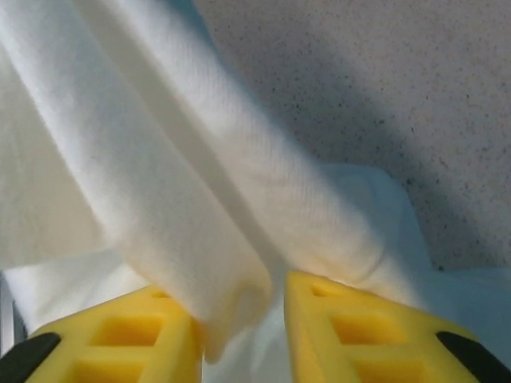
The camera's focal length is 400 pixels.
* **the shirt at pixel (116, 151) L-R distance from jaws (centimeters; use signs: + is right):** -2.1
